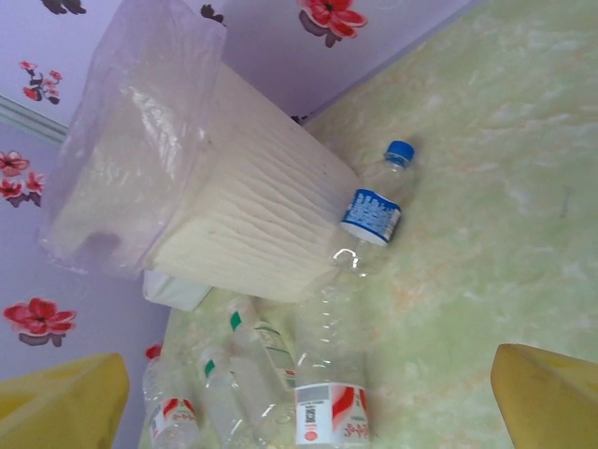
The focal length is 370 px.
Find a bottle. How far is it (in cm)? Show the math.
Pixel: (169, 407)
Opposite edges: (146, 408), (190, 401)
Apparent size = √((190 - 146)² + (408 - 401)²) = 45 px
Real size ≈ 7.1 cm
Depth = focal length · real size / apparent size = 370 · 7.1 / 45 = 58.4 cm
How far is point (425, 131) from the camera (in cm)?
43.8
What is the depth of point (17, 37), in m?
0.607
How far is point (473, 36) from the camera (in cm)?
43.8
